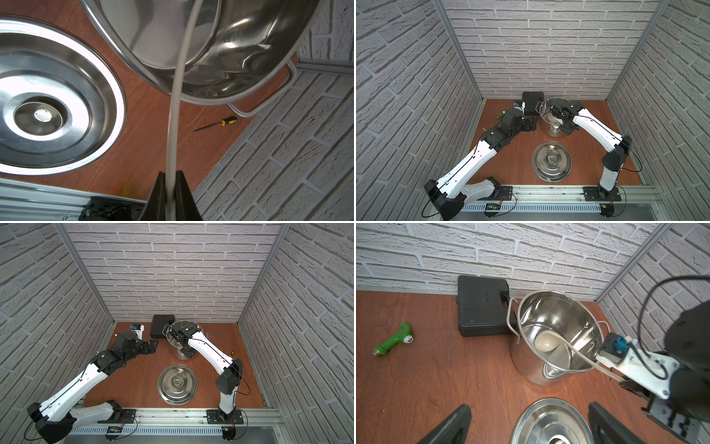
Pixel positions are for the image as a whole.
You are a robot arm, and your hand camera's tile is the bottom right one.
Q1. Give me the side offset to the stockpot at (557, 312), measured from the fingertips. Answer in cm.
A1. Something like 10 cm right.

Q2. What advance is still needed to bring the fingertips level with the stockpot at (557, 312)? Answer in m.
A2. 0.38 m forward.

